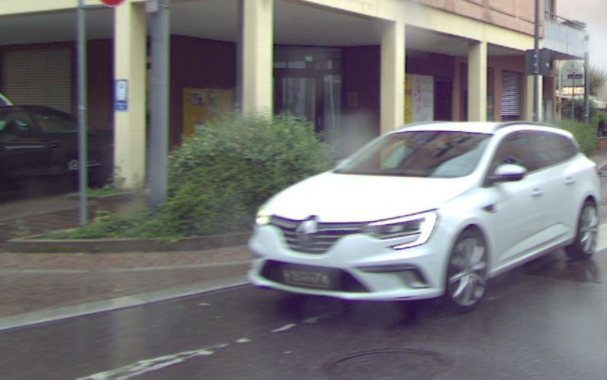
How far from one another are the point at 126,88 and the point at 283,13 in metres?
3.22

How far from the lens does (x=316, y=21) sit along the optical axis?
1507cm

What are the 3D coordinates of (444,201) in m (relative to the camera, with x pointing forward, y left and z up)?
(5.73, -1.11, -0.09)

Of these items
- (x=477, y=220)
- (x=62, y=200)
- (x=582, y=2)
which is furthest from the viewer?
(x=582, y=2)

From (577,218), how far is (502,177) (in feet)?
6.46

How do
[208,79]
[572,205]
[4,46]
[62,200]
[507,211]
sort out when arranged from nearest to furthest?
1. [507,211]
2. [572,205]
3. [62,200]
4. [208,79]
5. [4,46]

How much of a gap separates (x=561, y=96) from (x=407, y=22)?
2089 centimetres

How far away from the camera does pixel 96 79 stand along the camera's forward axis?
754 inches

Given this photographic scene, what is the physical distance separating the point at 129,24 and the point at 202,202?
16.7ft

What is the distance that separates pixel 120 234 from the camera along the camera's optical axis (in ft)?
28.3

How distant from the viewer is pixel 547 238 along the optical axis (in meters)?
7.04

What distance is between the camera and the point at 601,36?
141 feet

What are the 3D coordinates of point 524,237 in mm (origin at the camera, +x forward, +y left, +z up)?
(6608, -2011, -435)

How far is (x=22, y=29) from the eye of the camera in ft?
61.0

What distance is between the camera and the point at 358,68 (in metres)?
19.3

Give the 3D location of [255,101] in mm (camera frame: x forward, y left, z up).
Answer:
(11097, 675, 1253)

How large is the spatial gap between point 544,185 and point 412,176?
152cm

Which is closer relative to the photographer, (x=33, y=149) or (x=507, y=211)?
(x=507, y=211)

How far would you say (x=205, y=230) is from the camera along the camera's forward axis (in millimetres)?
8705

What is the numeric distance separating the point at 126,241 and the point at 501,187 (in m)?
4.24

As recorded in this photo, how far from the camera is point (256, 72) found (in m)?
11.1

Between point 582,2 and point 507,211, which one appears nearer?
point 507,211
